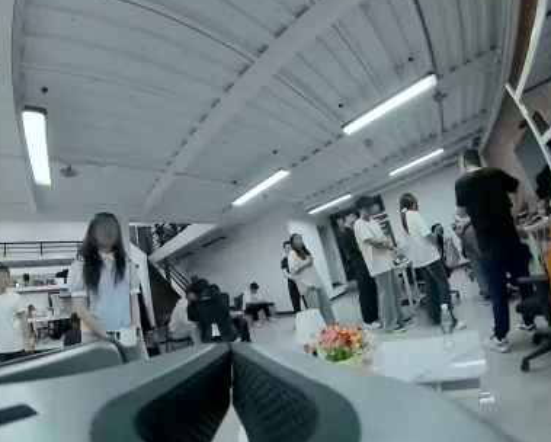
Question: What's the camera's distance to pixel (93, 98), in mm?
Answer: 1494

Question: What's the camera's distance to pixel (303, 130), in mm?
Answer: 3186

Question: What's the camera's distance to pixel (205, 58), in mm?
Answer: 1663

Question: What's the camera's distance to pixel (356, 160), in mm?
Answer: 4713

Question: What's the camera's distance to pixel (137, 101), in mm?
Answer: 1774

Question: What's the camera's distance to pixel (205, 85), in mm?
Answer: 1938

